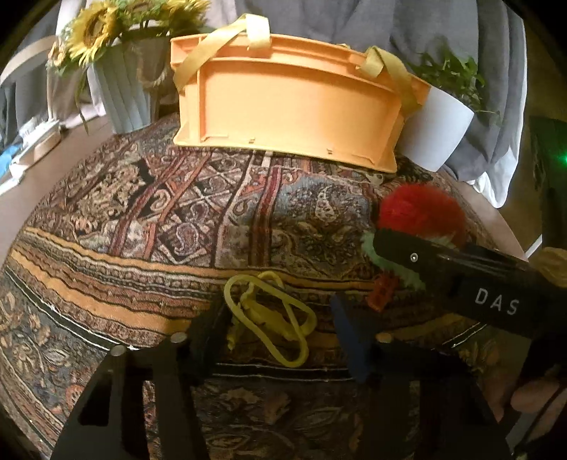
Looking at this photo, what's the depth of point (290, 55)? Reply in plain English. About 155 mm from the camera.
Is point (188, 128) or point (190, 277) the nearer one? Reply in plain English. That would be point (190, 277).
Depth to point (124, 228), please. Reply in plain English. 146 mm from the camera.
